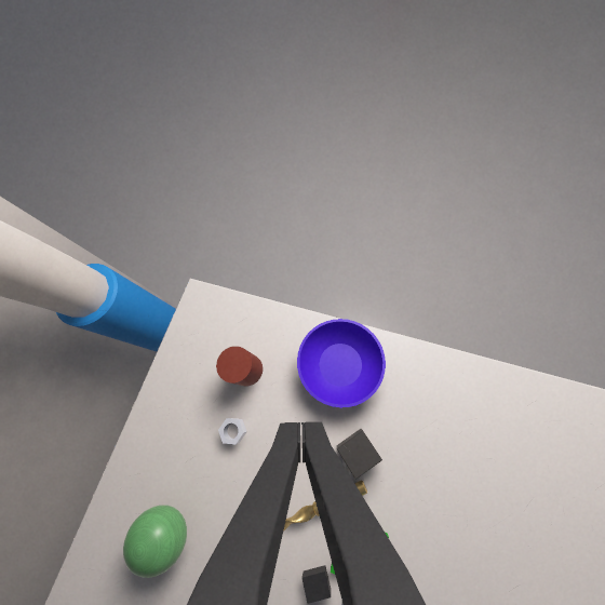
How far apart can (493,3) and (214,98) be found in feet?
4.79

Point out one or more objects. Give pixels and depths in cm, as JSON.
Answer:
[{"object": "ball", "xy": [155, 541], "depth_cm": 28.4}, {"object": "bowl", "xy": [340, 363], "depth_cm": 36.5}, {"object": "block", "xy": [359, 454], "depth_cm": 30.7}, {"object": "nut", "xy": [225, 431], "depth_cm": 35.1}, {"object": "cylinder", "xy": [239, 366], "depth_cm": 32.9}]

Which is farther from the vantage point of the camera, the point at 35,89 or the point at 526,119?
the point at 35,89

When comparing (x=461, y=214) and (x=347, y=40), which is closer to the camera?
(x=461, y=214)

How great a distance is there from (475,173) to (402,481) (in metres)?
1.30

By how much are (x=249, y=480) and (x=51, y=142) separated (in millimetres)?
2005

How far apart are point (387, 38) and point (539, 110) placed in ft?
2.64

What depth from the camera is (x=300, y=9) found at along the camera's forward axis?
5.562ft

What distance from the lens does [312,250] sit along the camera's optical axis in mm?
1217

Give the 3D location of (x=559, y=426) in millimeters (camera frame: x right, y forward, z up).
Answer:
(267, 324, -129)

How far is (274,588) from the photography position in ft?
1.01

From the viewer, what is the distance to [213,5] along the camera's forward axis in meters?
1.79

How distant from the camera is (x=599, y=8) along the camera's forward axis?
4.781 ft

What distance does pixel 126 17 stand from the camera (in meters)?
1.85

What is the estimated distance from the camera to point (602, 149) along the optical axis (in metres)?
1.22

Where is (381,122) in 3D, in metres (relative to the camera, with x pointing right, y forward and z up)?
(0.353, 1.382, 0.799)

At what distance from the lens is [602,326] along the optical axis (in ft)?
3.32

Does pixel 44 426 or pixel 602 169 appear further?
pixel 602 169
